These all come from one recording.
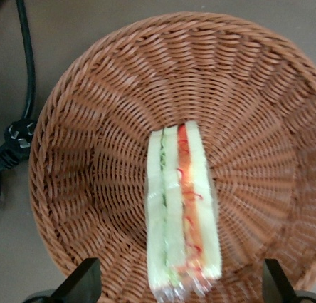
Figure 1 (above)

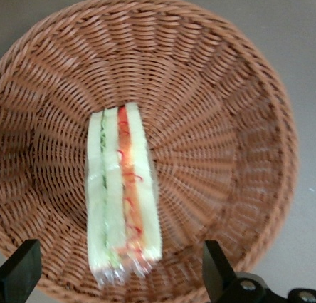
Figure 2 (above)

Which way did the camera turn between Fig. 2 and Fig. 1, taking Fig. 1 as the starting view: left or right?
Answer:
right
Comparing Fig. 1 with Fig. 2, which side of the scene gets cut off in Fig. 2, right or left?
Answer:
left
